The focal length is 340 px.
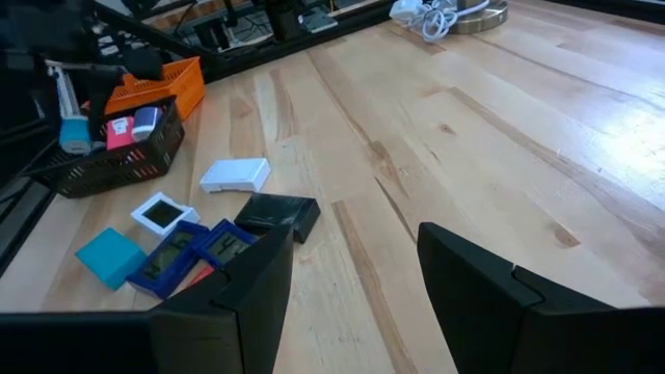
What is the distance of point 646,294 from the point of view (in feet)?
0.56

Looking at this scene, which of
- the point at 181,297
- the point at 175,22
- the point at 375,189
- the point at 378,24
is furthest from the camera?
the point at 175,22

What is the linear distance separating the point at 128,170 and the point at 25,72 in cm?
13.2

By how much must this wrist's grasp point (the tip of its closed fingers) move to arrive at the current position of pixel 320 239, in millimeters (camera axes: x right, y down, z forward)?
(-19, 22, 146)

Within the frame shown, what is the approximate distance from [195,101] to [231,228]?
0.33 meters

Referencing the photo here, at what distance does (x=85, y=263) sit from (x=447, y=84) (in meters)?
0.39

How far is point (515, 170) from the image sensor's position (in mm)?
257

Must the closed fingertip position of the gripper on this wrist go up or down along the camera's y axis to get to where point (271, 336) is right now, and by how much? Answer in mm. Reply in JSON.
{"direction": "down", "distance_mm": 18}

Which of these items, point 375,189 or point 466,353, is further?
point 375,189

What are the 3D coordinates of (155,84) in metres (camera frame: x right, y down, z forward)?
(-0.296, -0.169, 0.567)

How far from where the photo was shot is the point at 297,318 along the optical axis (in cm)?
21.0

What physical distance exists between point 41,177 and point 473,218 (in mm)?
439

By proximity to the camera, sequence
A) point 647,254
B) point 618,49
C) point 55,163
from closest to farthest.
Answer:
point 647,254 < point 618,49 < point 55,163

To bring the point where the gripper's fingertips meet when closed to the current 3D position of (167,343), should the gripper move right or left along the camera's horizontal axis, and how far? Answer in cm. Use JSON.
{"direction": "left", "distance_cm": 3.0}

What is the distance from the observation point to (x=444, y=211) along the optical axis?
246 millimetres

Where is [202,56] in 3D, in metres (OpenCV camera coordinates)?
(-0.218, -0.217, 0.570)

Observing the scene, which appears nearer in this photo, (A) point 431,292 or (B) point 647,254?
(A) point 431,292

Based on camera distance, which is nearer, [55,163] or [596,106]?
[596,106]

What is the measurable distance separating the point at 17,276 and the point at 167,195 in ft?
0.49

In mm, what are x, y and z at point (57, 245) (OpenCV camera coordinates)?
(-274, 61, 337)

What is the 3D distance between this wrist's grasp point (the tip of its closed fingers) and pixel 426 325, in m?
0.11

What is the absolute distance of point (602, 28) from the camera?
0.39m

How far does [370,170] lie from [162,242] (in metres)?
0.19

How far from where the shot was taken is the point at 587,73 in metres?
0.33

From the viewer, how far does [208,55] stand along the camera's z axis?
0.57 m

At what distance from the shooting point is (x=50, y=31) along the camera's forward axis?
1.027 ft

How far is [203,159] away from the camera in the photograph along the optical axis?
395 mm
